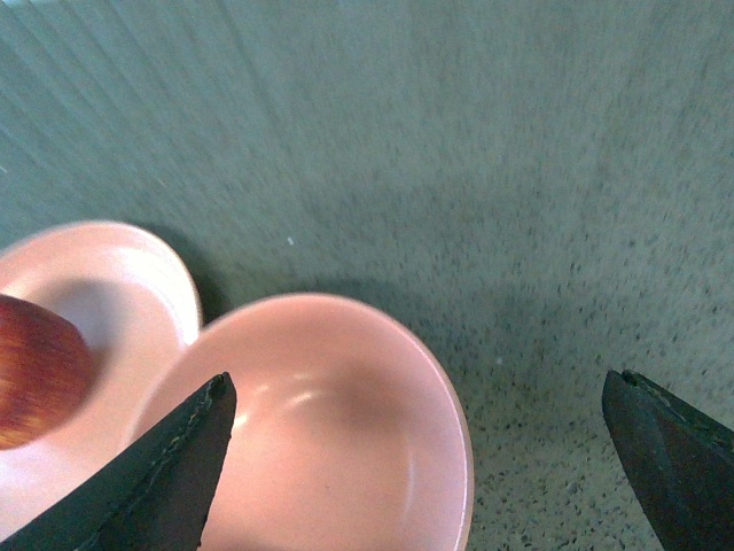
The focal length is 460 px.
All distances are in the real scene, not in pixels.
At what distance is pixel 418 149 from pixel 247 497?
0.22 m

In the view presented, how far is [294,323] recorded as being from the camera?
0.21 m

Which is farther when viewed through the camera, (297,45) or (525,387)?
(297,45)

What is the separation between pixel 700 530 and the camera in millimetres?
76

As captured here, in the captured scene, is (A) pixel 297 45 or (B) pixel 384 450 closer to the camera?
(B) pixel 384 450

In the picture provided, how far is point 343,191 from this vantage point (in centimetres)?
29.3

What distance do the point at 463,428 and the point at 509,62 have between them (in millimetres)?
261

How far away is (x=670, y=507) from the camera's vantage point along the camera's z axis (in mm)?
82

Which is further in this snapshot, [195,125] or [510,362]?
[195,125]

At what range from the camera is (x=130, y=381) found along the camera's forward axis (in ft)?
0.84

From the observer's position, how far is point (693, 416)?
0.08 m

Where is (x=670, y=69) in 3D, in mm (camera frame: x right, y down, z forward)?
(186, -130, 278)

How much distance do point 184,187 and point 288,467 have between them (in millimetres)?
217

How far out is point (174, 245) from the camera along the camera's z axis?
305 millimetres

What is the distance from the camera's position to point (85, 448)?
0.24m

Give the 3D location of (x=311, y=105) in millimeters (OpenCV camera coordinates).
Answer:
(-42, -131, 339)

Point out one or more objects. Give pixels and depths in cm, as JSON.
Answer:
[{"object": "apple", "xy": [34, 369], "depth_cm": 21.6}, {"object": "bowl", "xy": [332, 425], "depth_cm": 21.5}]

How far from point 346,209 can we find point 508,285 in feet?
0.36
